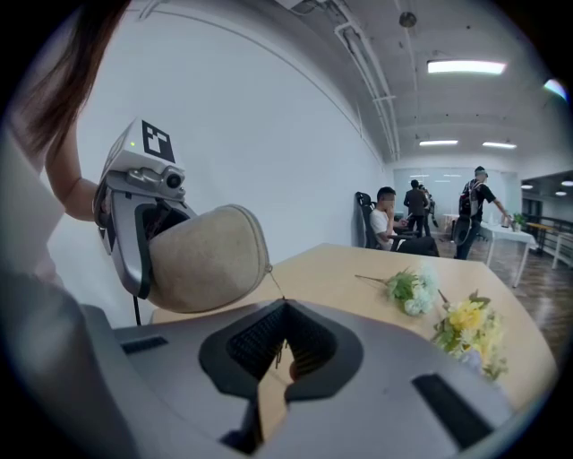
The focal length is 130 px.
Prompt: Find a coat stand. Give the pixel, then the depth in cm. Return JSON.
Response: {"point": null, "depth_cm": null}

Prompt: Please verify whether the lens is less than 30 cm from pixel 278,222. Return JSON.
Response: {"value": false}

Prompt: pixel 394,298 or the case nearer to camera
Return JSON.
Response: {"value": "case"}

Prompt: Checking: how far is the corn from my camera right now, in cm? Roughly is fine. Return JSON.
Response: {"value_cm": null}

Prompt: camera to pixel 257,281 distance pls
Report lengths in cm. Roughly is fine. Return JSON.
Response: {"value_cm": 9}

